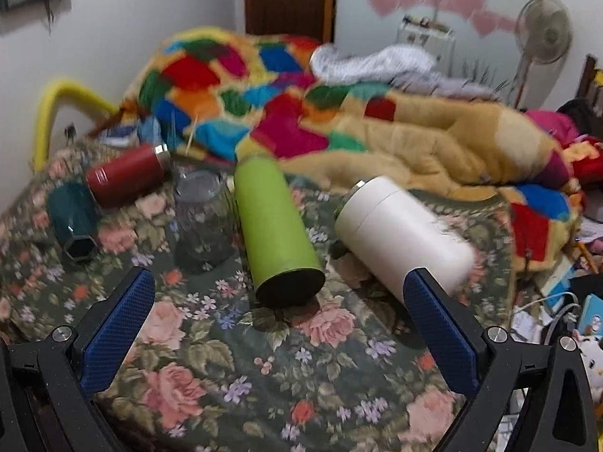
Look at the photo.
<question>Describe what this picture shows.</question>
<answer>Two gripper fingers reach toward several bottles and a clear cup on a flowered cloth, with a colourful patchwork blanket and a fan behind them.</answer>
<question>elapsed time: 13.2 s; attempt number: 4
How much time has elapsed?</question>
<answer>The elapsed time is 13.2 s.</answer>
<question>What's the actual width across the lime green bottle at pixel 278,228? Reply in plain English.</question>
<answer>Around 61mm across.</answer>
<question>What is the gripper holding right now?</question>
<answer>Nothing</answer>
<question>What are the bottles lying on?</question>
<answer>A dark floral cloth</answer>
